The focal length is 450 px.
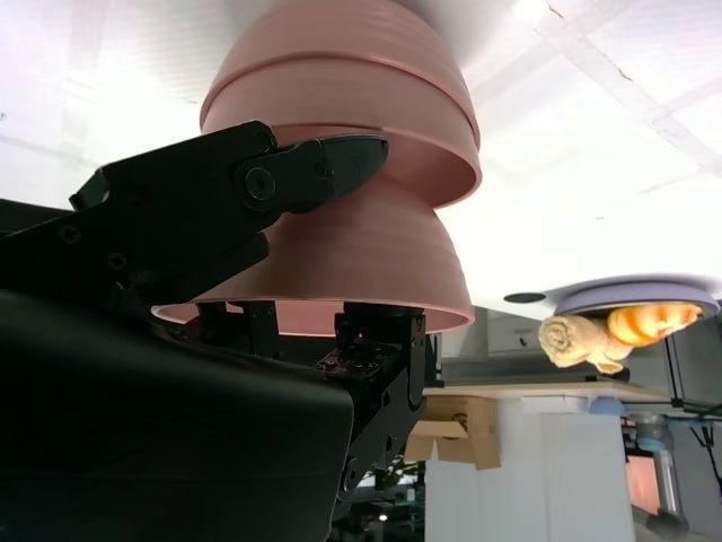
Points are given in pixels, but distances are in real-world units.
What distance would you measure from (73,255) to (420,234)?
9.4 centimetres

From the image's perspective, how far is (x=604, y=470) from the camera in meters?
1.735

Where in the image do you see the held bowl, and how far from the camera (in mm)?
(339, 271), 120 mm

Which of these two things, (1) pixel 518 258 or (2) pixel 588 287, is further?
(2) pixel 588 287

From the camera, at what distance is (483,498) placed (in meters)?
2.067

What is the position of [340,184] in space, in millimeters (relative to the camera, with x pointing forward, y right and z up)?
(109, -6, 22)

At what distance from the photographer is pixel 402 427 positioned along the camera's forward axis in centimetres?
12.5

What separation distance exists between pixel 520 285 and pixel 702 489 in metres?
2.846

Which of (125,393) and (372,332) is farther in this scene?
(372,332)

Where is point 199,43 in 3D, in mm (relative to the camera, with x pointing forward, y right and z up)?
(216, -81, 113)

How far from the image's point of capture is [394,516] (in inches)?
179.24

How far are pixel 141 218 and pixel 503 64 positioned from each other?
21.1 centimetres

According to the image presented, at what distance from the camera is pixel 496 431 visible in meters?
2.067

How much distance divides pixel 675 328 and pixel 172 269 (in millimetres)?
630

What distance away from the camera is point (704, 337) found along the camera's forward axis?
5.564 feet

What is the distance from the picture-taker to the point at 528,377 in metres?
1.741

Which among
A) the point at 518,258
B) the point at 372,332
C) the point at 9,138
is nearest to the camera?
the point at 372,332

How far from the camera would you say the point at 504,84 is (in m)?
0.240
